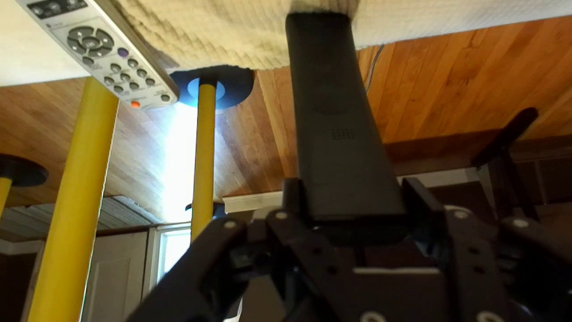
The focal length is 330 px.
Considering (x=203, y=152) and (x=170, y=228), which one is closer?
(x=203, y=152)

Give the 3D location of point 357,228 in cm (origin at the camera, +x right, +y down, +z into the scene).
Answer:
(3.1, 3.0, 14.7)

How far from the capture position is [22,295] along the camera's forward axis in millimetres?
2688

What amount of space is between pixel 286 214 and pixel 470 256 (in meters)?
0.061

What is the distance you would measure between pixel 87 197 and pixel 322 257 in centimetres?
55.5

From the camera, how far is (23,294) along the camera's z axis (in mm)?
2691

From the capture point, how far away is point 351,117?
0.183m

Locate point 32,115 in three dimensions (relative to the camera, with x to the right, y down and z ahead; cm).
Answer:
(-106.4, -19.5, 136.5)

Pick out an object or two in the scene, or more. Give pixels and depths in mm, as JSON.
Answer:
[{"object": "wooden floor", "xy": [425, 85], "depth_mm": 1389}]

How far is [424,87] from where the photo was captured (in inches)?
55.18

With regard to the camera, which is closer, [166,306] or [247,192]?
[166,306]

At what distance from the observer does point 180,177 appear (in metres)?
1.986

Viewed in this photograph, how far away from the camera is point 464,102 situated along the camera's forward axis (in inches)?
61.02

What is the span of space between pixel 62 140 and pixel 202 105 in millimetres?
898

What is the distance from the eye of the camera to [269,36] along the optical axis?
0.858 ft

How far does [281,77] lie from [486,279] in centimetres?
121.3

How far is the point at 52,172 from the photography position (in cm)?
183.6

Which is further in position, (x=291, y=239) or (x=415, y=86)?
(x=415, y=86)
